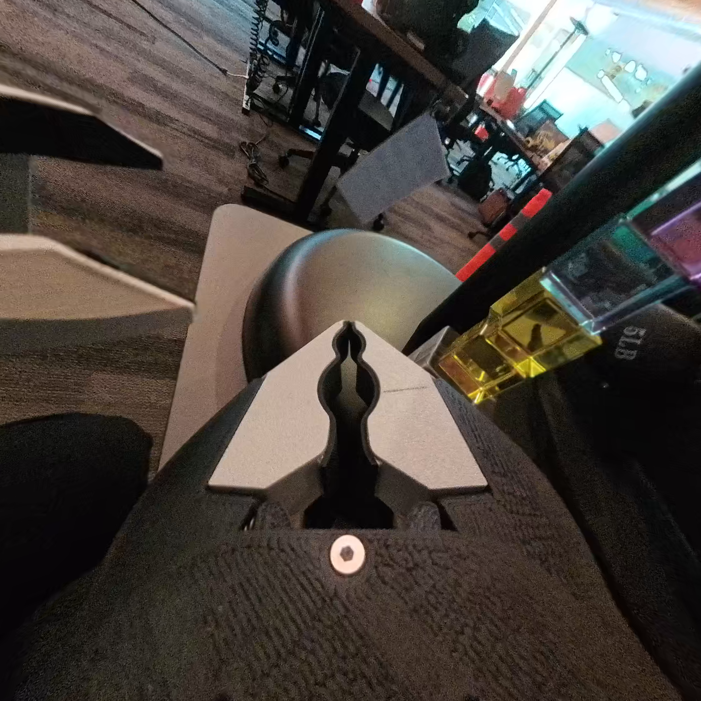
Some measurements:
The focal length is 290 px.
If you stretched a string from point <296, 506> straight to point <358, 137>, how long would it be?
1.73 m.
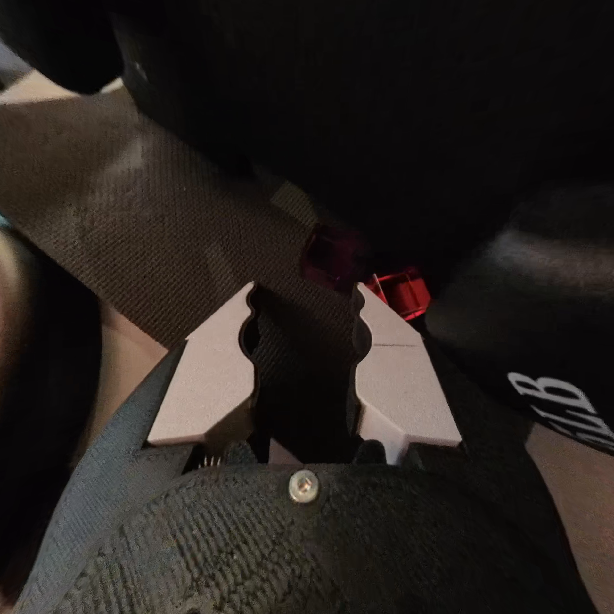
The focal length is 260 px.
If you stretched a string from point <0, 580> straight to point <289, 293>, how long would it be?
0.19 m.
